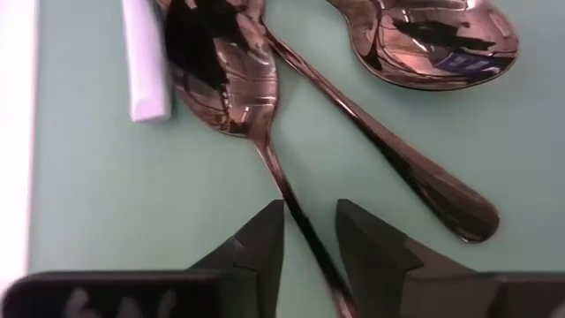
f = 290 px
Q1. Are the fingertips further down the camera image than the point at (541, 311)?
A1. no

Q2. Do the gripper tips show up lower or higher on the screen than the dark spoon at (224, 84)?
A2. lower

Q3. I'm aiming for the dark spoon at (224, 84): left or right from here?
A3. left

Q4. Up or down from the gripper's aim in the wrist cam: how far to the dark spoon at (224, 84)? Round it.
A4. 5 cm up

